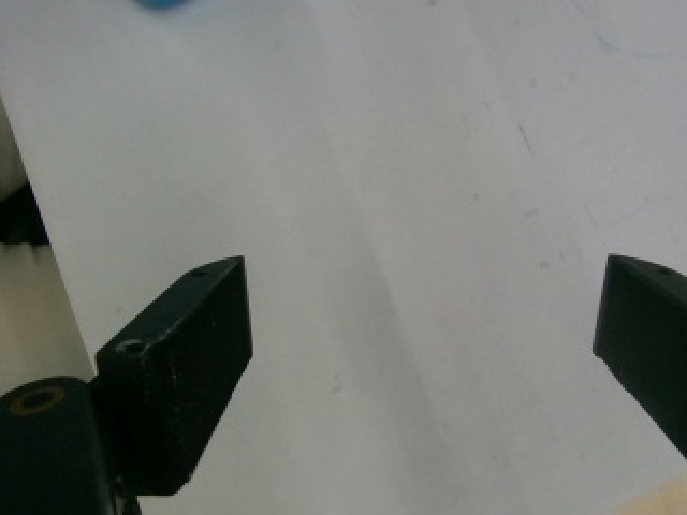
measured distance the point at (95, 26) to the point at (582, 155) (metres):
0.26
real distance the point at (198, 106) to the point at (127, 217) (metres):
0.07
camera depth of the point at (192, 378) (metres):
0.08
